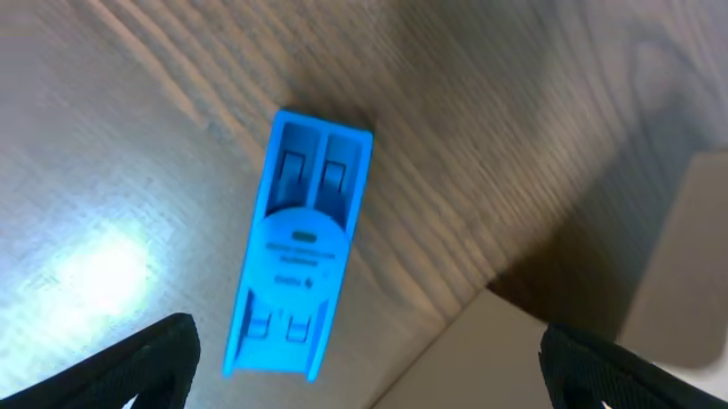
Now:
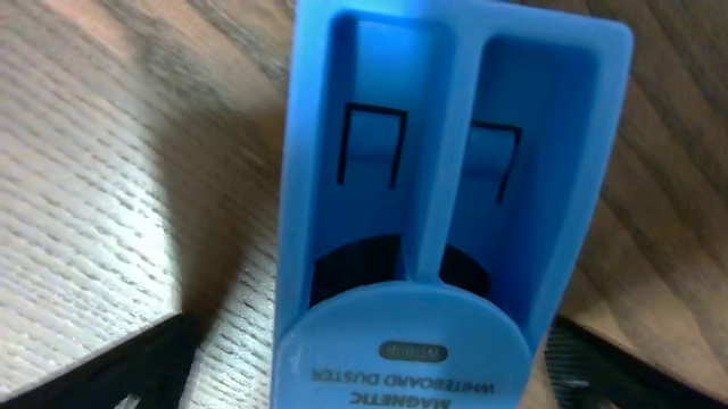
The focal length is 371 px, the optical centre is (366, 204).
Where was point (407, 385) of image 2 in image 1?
[302, 252]
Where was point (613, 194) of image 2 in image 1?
[386, 197]
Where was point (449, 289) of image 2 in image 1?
[317, 211]
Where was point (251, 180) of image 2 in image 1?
[240, 178]
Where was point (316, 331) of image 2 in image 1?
[268, 225]
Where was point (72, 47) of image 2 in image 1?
[180, 120]
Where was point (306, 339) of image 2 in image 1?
[264, 228]
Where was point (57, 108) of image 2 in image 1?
[165, 142]
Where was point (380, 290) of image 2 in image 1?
[293, 209]
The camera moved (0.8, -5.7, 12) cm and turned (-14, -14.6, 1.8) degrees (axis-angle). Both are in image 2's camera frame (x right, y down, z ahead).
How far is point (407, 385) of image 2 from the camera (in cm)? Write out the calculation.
Match in image 1: (302, 252)
Lens distortion: small
Corrected for the turn = (302, 252) rotated by (14, 14.6, -1.8) degrees = (398, 161)
Parallax in y = 161 - 385 = -224 px
Pixels from centre = 161 - 204 = -43 px
Depth = (focal length * move down - pixels from centre * move ahead) / parallax = (371 * (-5.7) - (-43) * 12) / (-224) = (-2114.7 - (-516)) / (-224) = -1598.7 / (-224) = 7.1 cm
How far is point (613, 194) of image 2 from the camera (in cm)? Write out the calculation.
Match in image 1: (386, 197)
Lens distortion: small
Corrected for the turn = (386, 197) rotated by (14, 14.6, -1.8) degrees = (486, 99)
Parallax in x = 486 - 613 = -127 px
Pixels from centre = 486 - 366 = 120 px
Depth = (focal length * move right - pixels from centre * move ahead) / parallax = (371 * 0.8 - 120 * 12) / (-127) = (296.8 - 1440) / (-127) = -1143.2 / (-127) = 9.0 cm
